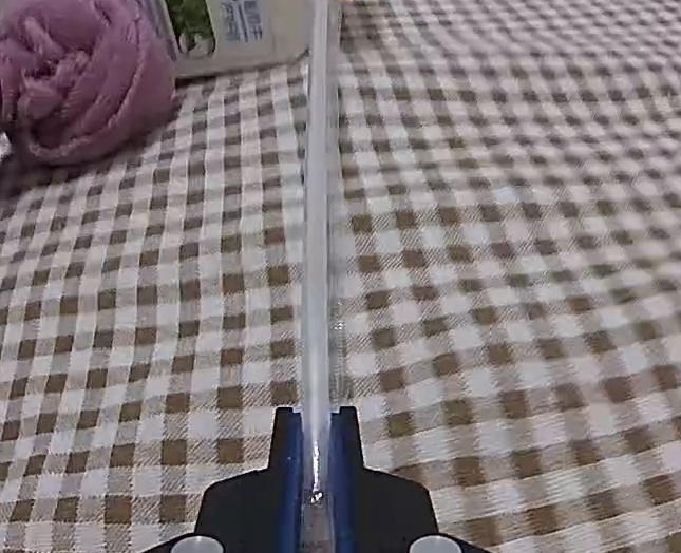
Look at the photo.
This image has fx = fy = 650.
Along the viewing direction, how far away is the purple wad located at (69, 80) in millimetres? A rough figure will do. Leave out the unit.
220
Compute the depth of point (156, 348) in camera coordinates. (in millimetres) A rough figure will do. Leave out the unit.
173
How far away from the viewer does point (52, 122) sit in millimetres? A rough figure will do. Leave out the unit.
223
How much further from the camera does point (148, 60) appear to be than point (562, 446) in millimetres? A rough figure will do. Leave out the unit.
98
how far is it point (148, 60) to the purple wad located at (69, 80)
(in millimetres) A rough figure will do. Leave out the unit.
32
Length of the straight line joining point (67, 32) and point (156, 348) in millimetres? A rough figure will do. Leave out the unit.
135
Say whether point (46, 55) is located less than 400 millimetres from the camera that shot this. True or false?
true
